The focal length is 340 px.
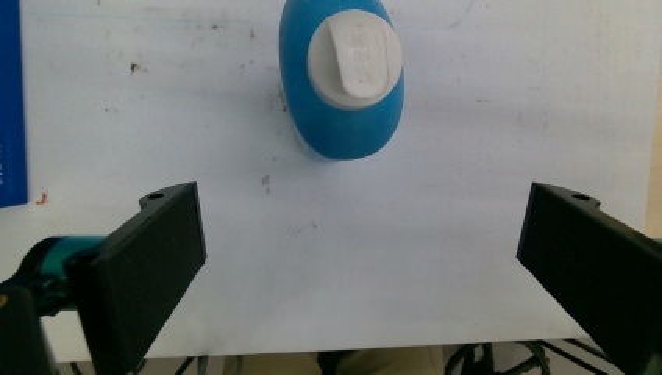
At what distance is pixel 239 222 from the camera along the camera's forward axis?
30.4 cm

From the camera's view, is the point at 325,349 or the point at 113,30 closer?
the point at 113,30

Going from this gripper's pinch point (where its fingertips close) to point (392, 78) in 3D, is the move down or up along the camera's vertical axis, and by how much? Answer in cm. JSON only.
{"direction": "up", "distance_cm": 4.3}

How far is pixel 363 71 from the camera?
10.6 cm

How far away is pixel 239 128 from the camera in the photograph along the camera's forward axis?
11.66 inches

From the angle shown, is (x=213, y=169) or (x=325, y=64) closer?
(x=325, y=64)

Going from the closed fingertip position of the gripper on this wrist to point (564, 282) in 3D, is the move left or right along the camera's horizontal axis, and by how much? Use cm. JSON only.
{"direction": "right", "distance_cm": 5.0}

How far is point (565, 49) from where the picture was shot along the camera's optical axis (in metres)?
0.318

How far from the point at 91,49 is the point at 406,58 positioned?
268 millimetres

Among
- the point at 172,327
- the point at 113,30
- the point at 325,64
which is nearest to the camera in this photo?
the point at 325,64

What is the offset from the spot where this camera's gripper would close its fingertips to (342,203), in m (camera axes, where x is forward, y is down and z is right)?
(0.197, 0.007, 0.001)

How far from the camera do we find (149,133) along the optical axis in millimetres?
289

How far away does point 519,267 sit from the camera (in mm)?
334

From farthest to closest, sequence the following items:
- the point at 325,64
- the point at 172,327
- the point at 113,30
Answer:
the point at 172,327, the point at 113,30, the point at 325,64

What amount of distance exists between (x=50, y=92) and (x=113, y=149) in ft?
0.216

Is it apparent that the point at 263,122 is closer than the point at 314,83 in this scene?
No

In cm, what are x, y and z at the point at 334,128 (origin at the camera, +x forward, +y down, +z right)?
(14.1, -2.4, 0.2)

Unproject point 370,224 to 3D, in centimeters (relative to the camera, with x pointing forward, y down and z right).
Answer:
(31.5, 3.4, 3.7)

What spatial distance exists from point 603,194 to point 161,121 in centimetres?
42.5

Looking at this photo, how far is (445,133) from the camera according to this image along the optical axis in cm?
31.4

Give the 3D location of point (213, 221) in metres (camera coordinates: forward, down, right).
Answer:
(0.302, 0.030, -0.105)

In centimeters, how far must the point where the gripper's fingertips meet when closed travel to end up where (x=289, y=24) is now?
8.1

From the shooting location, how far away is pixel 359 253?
1.040 feet

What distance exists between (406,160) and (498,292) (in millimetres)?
163

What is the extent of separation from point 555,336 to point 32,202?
508mm

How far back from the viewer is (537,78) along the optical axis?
31.8 cm

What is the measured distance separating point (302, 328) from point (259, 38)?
0.871 feet
